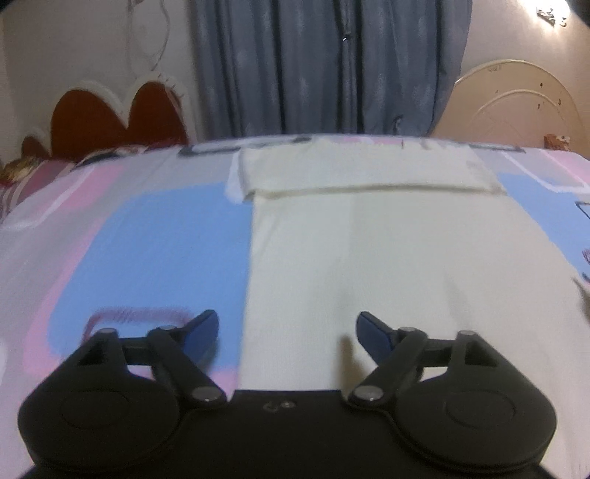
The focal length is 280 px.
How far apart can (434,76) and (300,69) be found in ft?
2.272

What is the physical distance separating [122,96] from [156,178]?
1.213 m

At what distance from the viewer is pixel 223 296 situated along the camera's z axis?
23.1 centimetres

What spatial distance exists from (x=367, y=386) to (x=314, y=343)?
0.130 metres

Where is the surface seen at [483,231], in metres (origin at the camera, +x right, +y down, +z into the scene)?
(0.234, -0.023, 0.268)

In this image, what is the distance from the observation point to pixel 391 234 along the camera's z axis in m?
0.277

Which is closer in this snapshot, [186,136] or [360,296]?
[360,296]

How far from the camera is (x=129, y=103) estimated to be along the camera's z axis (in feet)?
3.733

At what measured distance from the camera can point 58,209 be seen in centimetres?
36.5

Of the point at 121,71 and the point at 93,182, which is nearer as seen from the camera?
the point at 93,182

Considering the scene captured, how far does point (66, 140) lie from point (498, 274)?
1.969 metres

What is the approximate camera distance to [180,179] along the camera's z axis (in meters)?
0.402

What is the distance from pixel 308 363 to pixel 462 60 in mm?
1596

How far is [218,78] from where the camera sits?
108.8cm

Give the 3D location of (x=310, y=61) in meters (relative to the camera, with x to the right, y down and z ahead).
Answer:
(0.104, -0.900, 1.071)

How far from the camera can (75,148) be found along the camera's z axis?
120.4 centimetres

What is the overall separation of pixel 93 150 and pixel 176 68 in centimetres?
68.7

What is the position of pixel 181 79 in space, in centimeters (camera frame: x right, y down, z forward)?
(-54.5, -87.7, 112.6)

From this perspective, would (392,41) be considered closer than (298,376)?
No

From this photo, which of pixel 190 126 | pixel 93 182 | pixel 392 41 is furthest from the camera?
pixel 190 126

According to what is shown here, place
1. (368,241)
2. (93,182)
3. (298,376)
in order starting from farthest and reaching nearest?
(93,182)
(368,241)
(298,376)

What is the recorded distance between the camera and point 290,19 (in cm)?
90.8

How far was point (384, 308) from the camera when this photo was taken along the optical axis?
0.682ft
